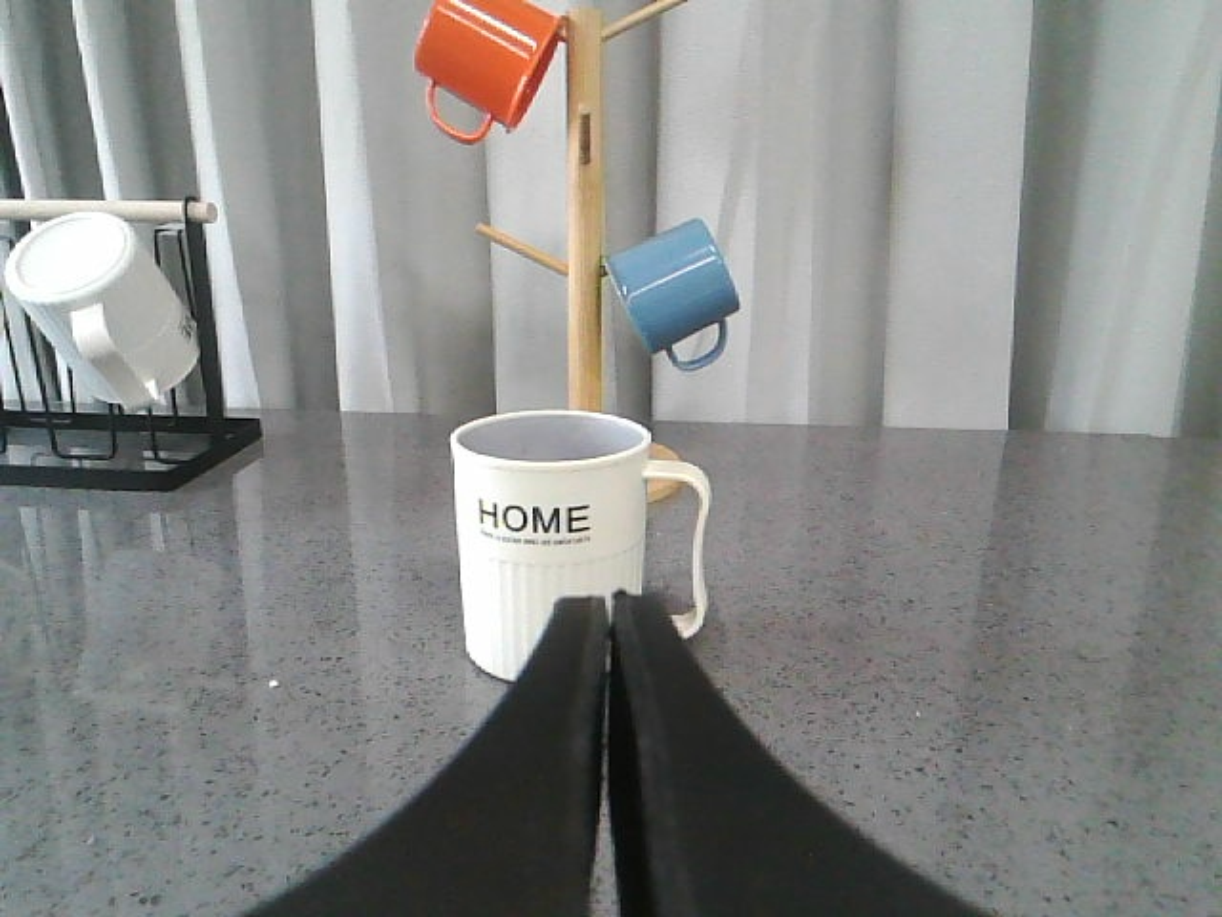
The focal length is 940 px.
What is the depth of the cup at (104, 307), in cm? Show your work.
Physical size ≈ 7.7 cm
Edges: (54, 345), (158, 267)
Size in the image = √((158 - 54)² + (345 - 267)²) = 130 px
Depth = focal length × physical size / size in the image = 940 × 7.7 / 130 = 55.7 cm
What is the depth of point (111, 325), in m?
0.565
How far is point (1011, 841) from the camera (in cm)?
30.2
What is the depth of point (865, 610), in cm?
45.2
